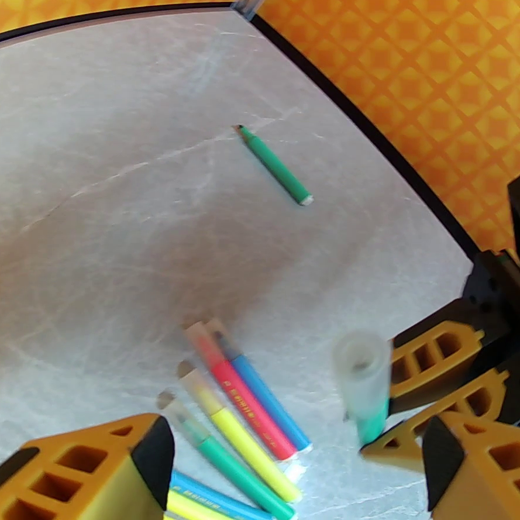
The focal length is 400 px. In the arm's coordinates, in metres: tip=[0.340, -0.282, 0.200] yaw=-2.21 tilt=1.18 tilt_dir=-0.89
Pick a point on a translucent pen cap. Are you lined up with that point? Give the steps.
Translucent pen cap: at (193, 379)
Where the gripper would land if lowered vertically: (127, 449)
Offset right in the image ≈ 0.042 m
Offset up in the image ≈ 0.059 m
Image right, in the arm's axes = (cos(yaw), sin(yaw)) = (cos(-2.21), sin(-2.21)) = (-0.597, -0.803)
Image up, in the arm's axes = (-sin(yaw), cos(yaw)) = (0.803, -0.597)
Move = offset right * image right + offset up * image up = 0.042 * (-0.597, -0.803) + 0.059 * (0.803, -0.597) = (0.022, -0.069) m
New position = tip + move = (0.340, -0.282) + (0.022, -0.069) = (0.362, -0.351) m
Length of the move = sqrt(0.022^2 + (-0.069)^2) = 0.072 m
Lined up (within 0.02 m)? 0.072 >= 0.02, so no
